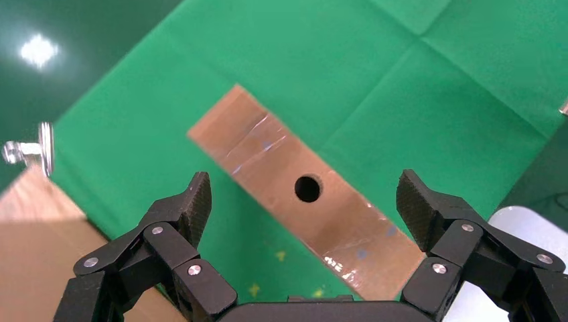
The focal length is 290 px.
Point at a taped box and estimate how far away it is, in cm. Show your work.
Position in the image: (301, 190)
Edges: (282, 224), (332, 169)
Apparent size = sqrt((332 - 282)^2 + (224 - 169)^2) = 74 px
Actual size: about 5.1 cm
Depth = focal length * actual size / apparent size = 290 * 5.1 / 74 = 20.0 cm
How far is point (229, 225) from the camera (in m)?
0.43
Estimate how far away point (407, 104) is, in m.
0.47
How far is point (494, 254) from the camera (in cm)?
9.9
